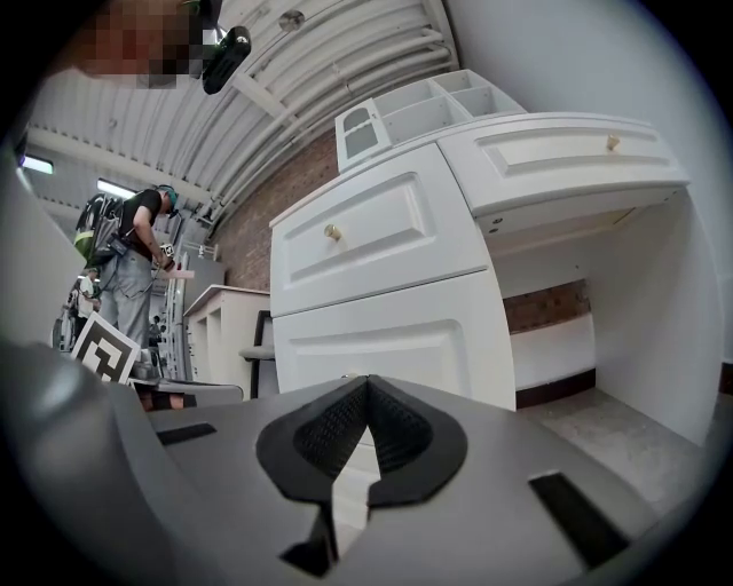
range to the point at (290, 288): 31.1 cm
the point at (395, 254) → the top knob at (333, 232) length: 10.3 cm
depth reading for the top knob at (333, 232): 25.5 cm
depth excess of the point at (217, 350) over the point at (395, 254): 57.0 cm
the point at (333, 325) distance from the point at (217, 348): 103.7 cm
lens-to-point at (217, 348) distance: 79.6 cm
